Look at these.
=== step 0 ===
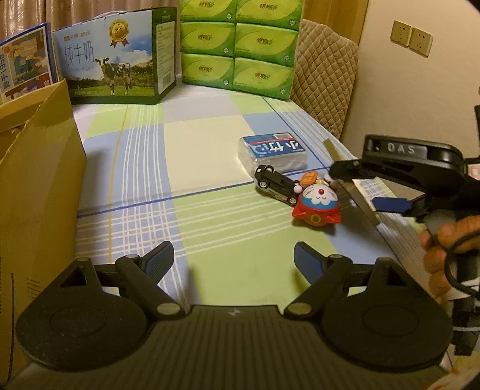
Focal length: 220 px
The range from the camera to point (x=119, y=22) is 28.3 cm.
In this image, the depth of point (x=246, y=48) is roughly 40.9 cm.
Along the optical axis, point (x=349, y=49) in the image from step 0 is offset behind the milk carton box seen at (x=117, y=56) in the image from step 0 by 26.3 cm.
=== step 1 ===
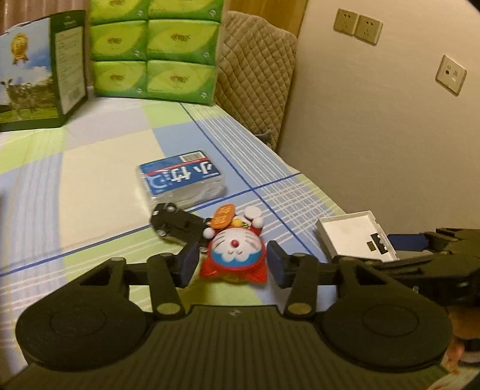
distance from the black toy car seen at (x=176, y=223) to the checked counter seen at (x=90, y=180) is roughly 13.5 cm
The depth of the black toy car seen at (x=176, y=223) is 18.8 cm.
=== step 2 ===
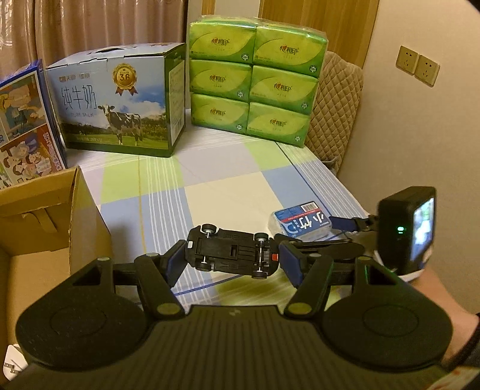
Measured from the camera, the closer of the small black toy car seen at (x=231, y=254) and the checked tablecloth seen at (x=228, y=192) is the small black toy car.
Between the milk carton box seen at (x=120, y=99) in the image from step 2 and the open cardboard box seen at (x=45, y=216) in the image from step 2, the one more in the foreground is the open cardboard box.
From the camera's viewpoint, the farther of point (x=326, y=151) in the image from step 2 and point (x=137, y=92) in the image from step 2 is point (x=326, y=151) in the image from step 2.
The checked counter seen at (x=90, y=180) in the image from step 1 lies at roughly 22.9 cm from the camera.
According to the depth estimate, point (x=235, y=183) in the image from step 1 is 27.2 cm from the camera.
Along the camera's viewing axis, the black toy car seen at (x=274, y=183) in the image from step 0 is 25.5 cm out.
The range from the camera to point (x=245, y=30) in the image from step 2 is 33.7 cm.
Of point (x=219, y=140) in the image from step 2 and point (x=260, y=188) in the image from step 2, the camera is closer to point (x=260, y=188) in the image from step 2.
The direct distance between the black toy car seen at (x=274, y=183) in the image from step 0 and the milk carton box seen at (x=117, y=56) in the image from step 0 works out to 38.2 cm.
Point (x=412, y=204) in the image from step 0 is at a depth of 18.6 cm.
